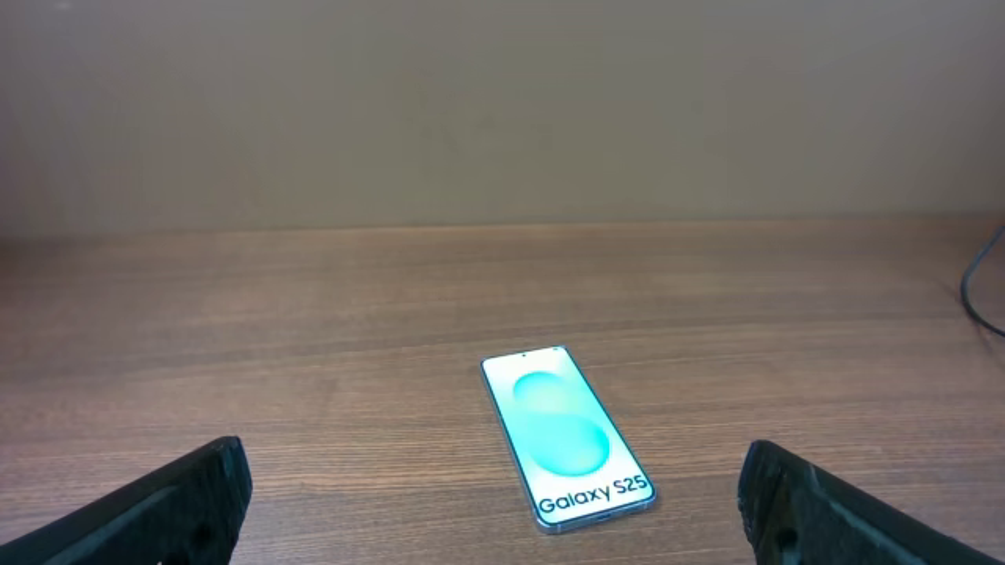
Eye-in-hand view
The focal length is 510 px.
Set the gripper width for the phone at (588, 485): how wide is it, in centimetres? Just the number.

6.8

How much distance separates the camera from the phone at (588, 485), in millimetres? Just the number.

285

